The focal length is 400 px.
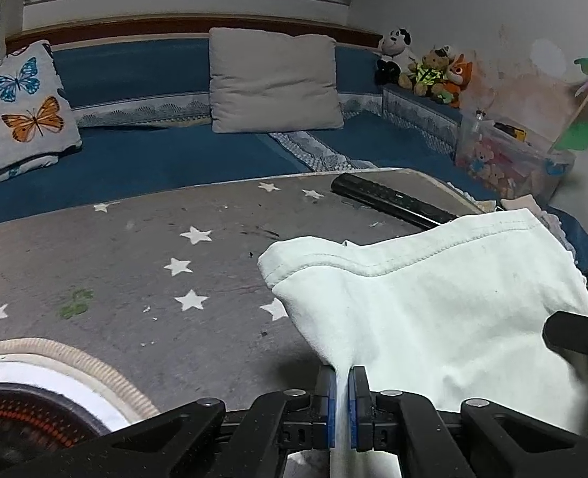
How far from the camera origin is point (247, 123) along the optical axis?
1.606 m

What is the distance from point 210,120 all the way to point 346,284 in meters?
1.657

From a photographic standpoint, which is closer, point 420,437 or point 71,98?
point 420,437

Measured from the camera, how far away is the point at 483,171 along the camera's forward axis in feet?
4.546

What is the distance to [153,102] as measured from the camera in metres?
1.570

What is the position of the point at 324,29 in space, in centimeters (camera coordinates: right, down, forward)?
(14.8, -126.1, 214.1)

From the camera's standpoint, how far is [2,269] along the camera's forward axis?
1.012 feet

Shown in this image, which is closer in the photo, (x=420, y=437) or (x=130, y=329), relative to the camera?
(x=420, y=437)

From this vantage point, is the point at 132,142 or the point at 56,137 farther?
the point at 132,142

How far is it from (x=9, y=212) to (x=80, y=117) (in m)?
0.616

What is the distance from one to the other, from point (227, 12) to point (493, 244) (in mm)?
2391

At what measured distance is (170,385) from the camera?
243 millimetres

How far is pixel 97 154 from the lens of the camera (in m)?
1.312

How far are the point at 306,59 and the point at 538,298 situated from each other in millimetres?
1696

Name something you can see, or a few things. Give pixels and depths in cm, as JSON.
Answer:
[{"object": "star-printed tabletop", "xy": [126, 278], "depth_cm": 32.4}]

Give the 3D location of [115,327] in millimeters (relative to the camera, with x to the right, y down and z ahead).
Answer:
(-138, 64, 277)

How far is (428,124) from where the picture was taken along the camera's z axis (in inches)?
66.58

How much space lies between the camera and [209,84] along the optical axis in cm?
161.9
